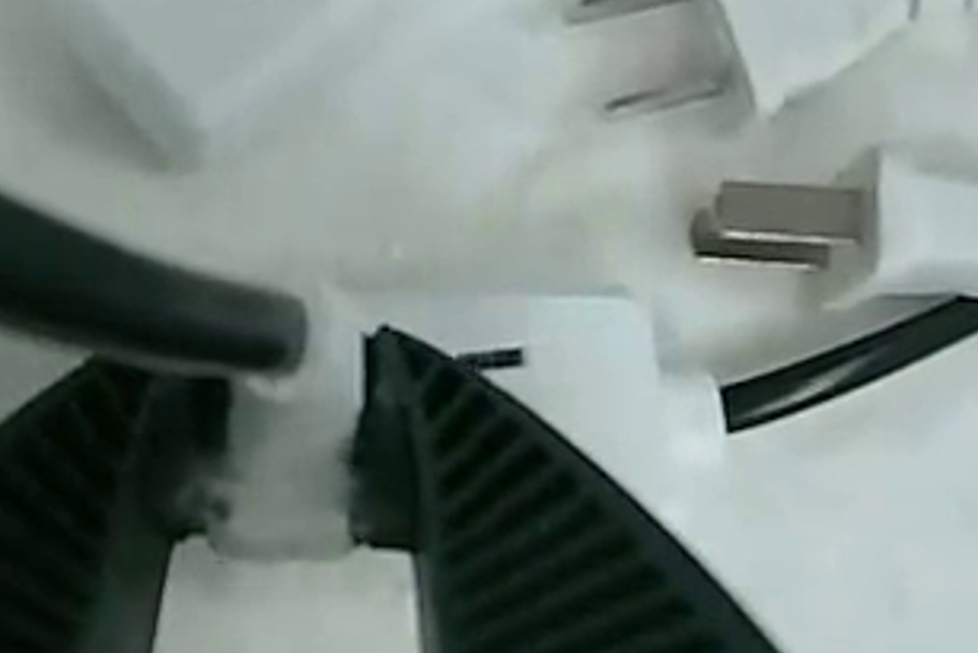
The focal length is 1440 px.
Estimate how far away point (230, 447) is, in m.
0.123
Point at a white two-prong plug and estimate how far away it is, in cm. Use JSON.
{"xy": [903, 227], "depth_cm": 15.8}
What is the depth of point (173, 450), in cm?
11.9
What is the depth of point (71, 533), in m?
0.103
